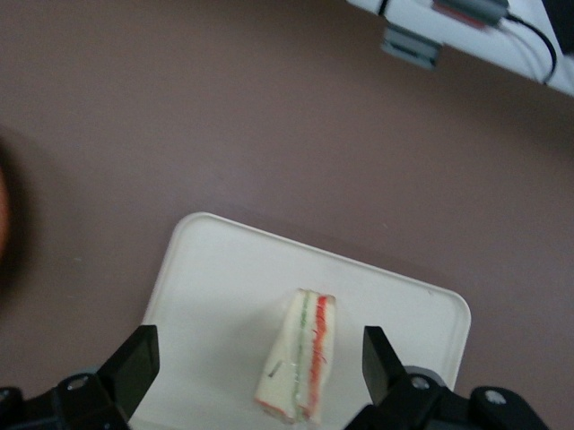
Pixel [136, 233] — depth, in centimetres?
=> About 40.5 cm.
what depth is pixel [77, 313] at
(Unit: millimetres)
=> About 391 mm.
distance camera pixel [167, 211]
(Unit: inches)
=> About 16.2 in.
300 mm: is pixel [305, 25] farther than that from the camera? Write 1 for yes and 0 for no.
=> 1
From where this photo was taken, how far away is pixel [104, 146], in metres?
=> About 0.409 m.
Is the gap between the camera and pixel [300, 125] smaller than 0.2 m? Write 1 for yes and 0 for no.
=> 0
